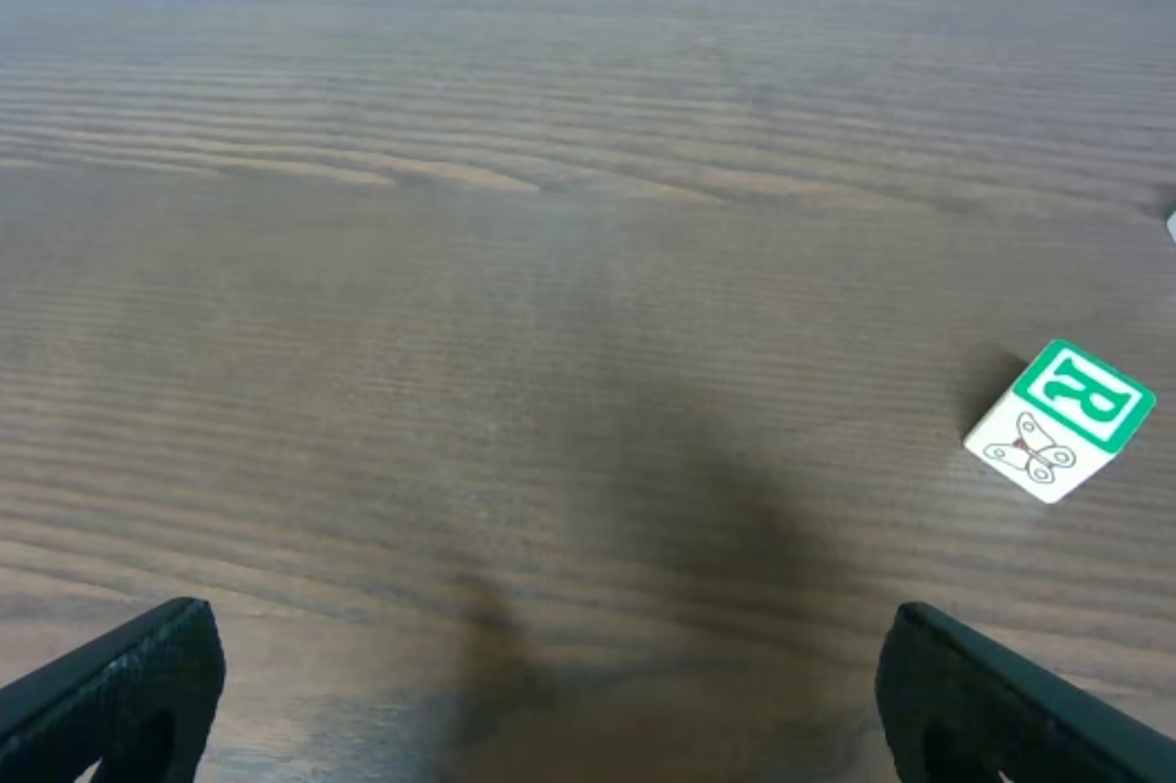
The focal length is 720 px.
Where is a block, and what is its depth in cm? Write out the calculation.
Pixel: (1059, 424)
Opposite edges: (1014, 480), (1107, 364)
Size in the image = √((1107 - 1014)² + (480 - 364)²) = 149 px
Real size ≈ 4.1 cm
Distance = focal length × real size / size in the image = 720 × 4.1 / 149 = 19.8 cm
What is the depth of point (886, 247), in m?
0.28
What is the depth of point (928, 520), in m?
0.21
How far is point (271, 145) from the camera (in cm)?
32.0
